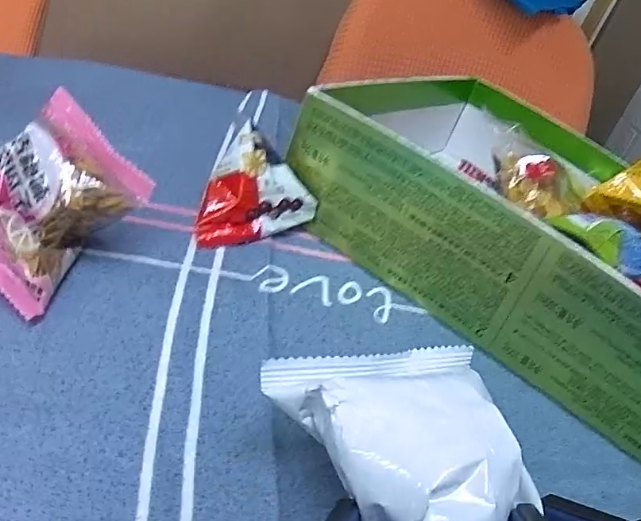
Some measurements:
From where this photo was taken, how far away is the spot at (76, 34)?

About 688 mm

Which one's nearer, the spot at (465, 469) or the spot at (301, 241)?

The spot at (465, 469)

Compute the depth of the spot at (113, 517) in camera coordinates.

About 149 mm

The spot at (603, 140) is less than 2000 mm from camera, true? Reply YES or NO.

YES

